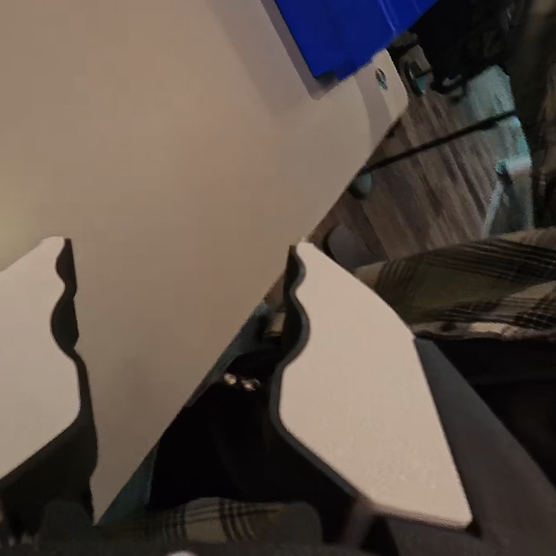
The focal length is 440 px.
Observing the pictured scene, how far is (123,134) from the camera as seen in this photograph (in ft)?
1.036

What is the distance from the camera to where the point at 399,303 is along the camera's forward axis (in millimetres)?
511

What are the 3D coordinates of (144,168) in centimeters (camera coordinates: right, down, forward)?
(-10.5, -8.4, 32.6)

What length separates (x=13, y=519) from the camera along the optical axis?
5.8 cm

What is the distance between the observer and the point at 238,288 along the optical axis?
1.250ft

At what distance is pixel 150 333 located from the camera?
30.2 cm

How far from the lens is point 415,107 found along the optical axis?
3.055m

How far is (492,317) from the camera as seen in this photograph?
425 millimetres

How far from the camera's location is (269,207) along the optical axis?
43.9 cm

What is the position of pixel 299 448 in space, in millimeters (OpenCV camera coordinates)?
(2, 26, 71)

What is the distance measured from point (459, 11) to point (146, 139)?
2054mm

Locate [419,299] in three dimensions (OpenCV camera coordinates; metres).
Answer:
(0.137, 0.022, 0.502)

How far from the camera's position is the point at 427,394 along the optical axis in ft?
0.281
